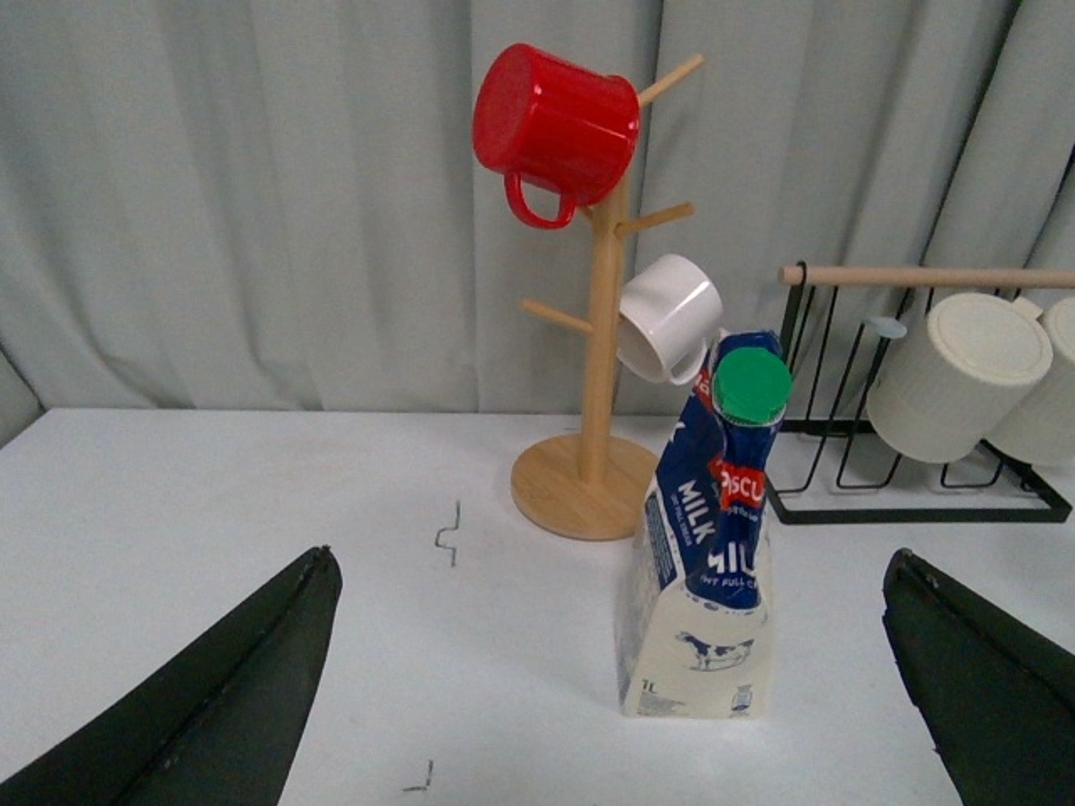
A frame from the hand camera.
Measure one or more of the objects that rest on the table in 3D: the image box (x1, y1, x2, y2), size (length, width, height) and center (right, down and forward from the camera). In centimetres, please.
milk carton: [616, 332, 789, 719], [10.3, 6.2, 20.9], [7.1, 7.1, 32.8] cm

